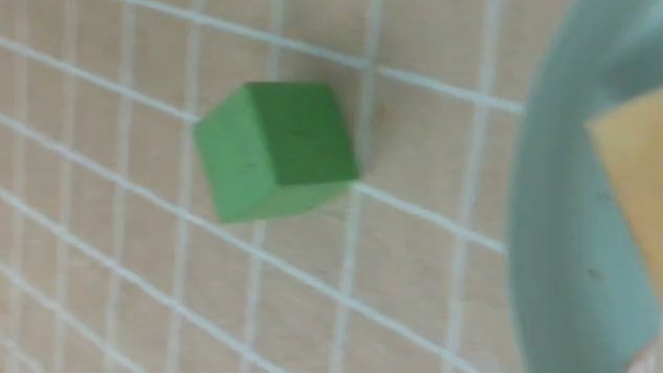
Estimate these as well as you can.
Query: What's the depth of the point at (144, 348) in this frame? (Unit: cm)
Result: 44.1 cm
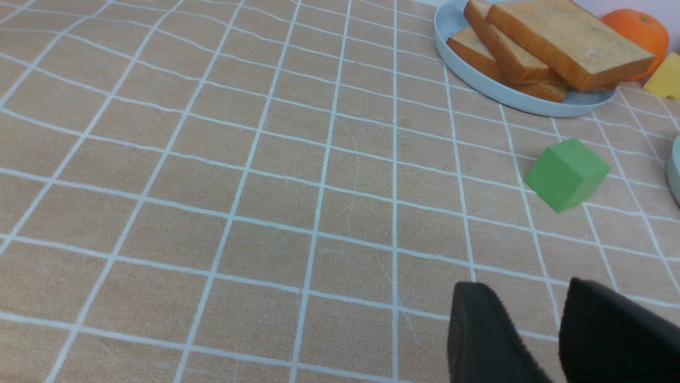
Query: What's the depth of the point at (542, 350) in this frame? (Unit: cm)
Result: 25.0 cm
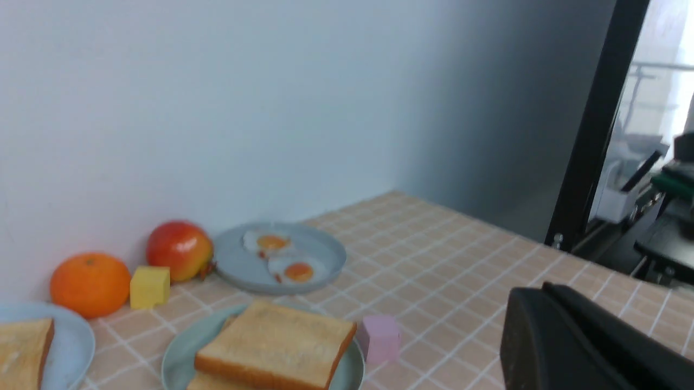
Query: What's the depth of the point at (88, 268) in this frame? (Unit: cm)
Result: 50.9 cm
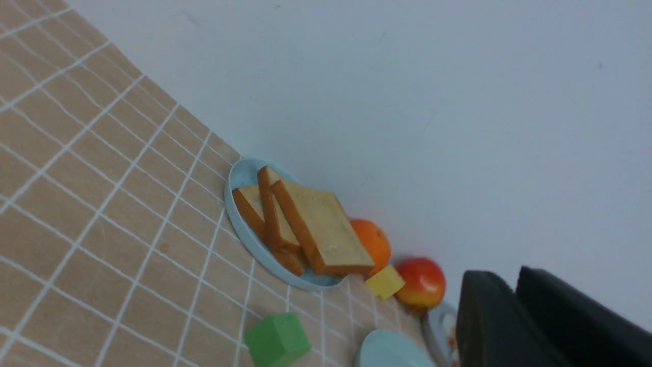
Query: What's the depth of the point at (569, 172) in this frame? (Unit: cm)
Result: 60.9 cm
